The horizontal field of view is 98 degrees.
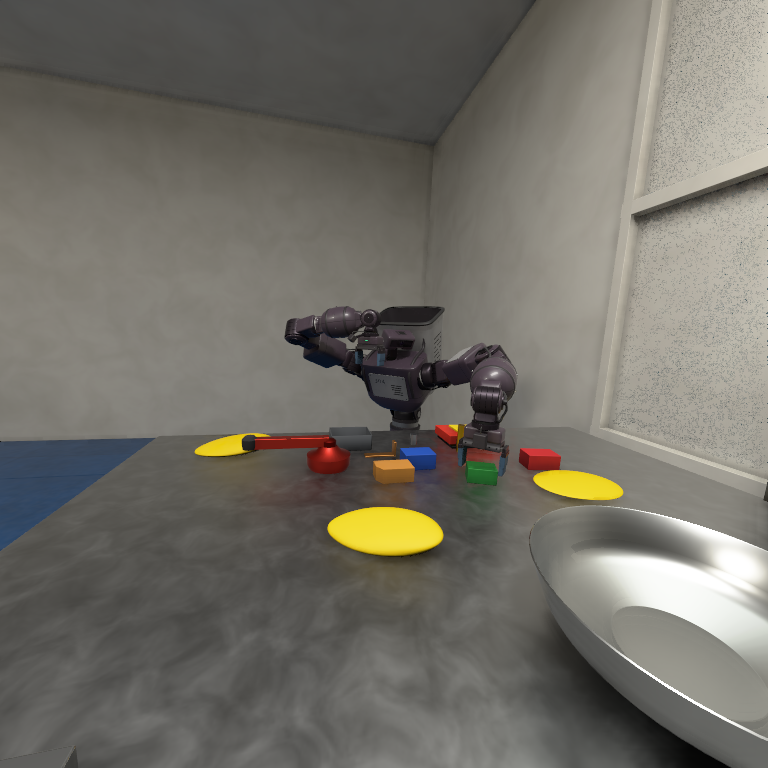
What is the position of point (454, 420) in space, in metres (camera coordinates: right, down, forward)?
(0.709, 0.367, 3.358)

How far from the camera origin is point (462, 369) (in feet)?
4.185

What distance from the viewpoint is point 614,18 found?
1647mm

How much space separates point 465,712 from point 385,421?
405.4cm

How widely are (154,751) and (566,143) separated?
2.700m

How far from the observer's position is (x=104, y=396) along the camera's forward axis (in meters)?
3.613

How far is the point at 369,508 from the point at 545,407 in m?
1.765

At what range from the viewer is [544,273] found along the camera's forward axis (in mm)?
2112

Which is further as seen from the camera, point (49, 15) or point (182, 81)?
point (182, 81)

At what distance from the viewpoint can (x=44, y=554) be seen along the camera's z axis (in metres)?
0.532

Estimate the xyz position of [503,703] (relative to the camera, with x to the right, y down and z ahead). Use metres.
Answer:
(0.124, 0.331, 0.346)

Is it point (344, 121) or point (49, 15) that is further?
point (344, 121)

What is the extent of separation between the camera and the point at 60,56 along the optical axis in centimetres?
288.0

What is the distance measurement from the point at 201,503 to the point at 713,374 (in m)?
1.710

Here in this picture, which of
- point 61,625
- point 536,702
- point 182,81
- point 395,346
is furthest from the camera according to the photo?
point 182,81

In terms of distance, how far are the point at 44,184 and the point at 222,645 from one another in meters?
4.738

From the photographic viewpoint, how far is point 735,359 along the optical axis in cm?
117.0

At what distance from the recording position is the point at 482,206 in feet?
9.404

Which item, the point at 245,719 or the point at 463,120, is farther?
the point at 463,120

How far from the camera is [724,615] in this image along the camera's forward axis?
449 millimetres

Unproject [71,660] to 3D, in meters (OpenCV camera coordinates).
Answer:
(-0.345, 0.305, 0.369)

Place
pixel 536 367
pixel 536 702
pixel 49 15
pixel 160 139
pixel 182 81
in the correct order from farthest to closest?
1. pixel 160 139
2. pixel 182 81
3. pixel 49 15
4. pixel 536 367
5. pixel 536 702

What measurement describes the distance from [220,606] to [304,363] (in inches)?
145.78
